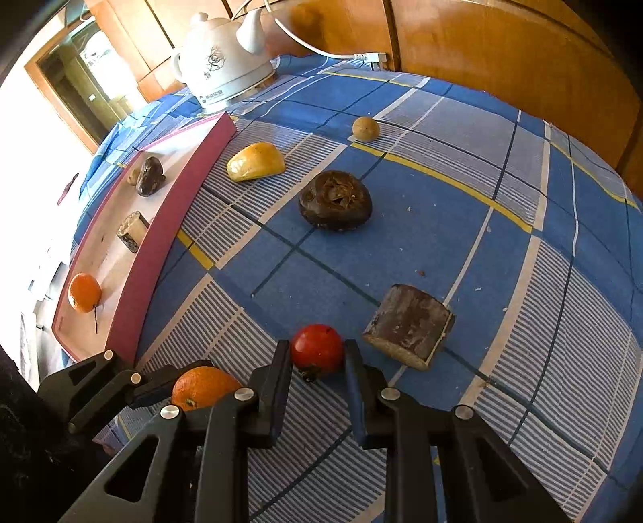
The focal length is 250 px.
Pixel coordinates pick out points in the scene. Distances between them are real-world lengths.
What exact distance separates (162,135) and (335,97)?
33.8 cm

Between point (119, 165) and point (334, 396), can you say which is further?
point (119, 165)

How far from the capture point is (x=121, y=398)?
97mm

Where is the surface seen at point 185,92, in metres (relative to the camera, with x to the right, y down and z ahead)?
(-0.422, -0.602, 0.533)

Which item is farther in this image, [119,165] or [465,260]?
[119,165]

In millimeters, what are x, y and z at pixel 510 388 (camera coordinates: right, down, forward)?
(102, 56, 91)

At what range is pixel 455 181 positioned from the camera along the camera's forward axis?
0.152m

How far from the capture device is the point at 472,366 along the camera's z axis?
0.104 metres

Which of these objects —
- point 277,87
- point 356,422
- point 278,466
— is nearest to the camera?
point 356,422

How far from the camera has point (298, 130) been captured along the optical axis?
217mm

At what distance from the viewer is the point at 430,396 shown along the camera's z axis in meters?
0.104

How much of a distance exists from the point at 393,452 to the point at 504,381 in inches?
3.44

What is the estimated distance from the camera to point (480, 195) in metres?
0.142

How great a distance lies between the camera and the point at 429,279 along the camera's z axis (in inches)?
5.11

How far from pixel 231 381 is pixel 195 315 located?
6.2 centimetres

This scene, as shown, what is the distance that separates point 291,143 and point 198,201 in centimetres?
10.3

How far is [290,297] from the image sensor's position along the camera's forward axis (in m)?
0.143

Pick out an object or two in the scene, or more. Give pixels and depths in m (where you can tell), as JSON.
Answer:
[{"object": "dark wrinkled fruit", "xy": [334, 205], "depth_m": 0.140}, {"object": "small tan ball", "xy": [365, 128], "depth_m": 0.176}, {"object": "white kettle", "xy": [223, 60]}, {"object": "yellow fruit", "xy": [255, 162], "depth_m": 0.175}, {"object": "small red tomato", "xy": [318, 349], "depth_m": 0.107}]
